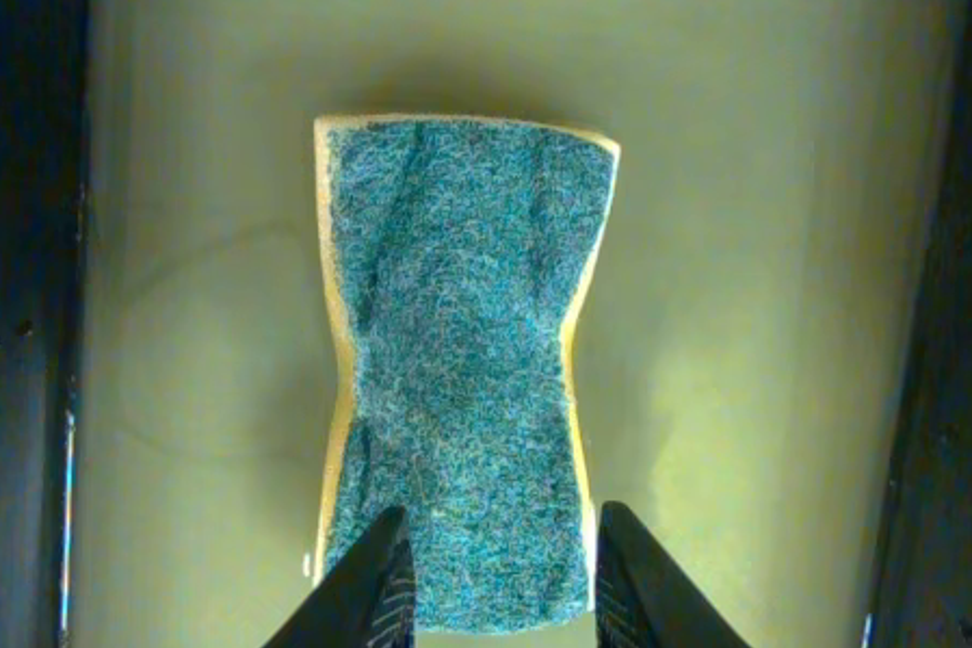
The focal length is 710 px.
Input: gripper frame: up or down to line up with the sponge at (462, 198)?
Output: up
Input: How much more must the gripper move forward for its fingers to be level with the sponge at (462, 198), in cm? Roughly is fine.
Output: 4 cm
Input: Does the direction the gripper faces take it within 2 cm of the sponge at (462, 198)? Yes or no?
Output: no
